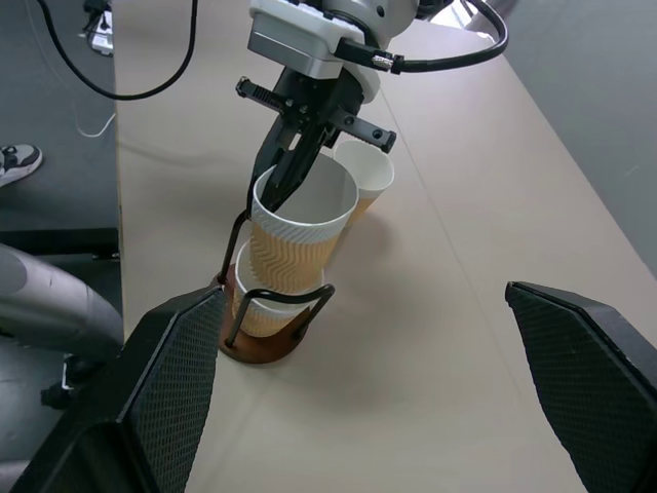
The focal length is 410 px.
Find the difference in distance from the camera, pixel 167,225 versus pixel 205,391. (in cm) Roughly 31.5 centimetres
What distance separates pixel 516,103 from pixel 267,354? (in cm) Roughly 70.8 centimetres
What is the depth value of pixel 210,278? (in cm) Roughly 39.3 centimetres
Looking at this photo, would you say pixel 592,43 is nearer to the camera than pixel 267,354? No
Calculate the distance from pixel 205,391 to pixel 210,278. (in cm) Roughly 31.6 centimetres
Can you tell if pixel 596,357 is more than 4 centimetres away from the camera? Yes
